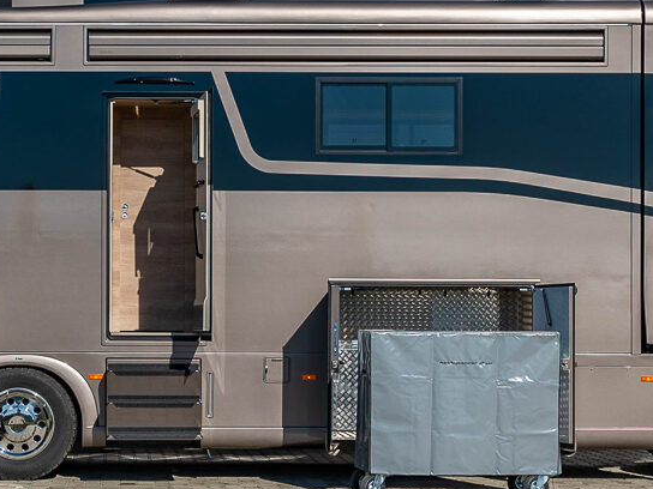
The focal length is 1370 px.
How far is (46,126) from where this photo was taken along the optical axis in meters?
9.70

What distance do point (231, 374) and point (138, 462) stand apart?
5.54 feet

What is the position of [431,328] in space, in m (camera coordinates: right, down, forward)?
(0.73, 0.60, 10.13)

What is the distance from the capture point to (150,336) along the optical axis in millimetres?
9800

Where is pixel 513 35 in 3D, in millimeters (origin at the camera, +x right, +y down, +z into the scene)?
(1325, -1519, 10082)

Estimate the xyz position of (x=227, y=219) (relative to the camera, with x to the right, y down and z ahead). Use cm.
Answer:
(-72, -18, 982)

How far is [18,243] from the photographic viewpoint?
9.68 meters

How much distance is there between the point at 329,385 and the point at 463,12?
2.85 metres

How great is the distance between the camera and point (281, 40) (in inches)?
388

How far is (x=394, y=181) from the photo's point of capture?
9.98 m

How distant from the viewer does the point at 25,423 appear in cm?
979

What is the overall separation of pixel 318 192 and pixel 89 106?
5.80ft

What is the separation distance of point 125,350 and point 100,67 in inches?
80.7

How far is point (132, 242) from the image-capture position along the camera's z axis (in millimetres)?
10047

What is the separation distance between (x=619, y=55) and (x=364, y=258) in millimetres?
2361

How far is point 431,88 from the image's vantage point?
395 inches

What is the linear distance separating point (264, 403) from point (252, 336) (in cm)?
48

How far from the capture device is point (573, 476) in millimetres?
10892
